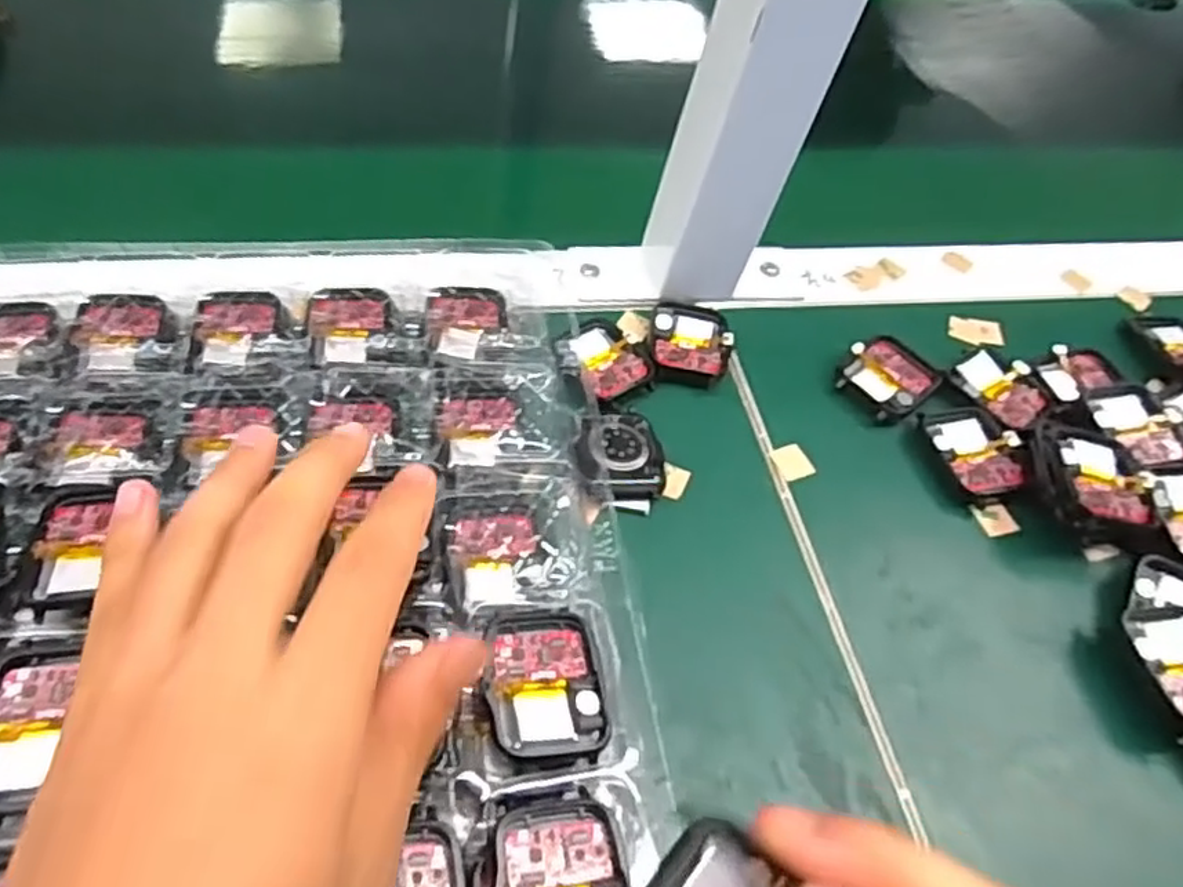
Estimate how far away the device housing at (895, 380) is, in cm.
38.5
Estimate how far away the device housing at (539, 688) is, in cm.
25.9
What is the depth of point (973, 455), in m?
0.36
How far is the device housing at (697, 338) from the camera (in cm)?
38.9
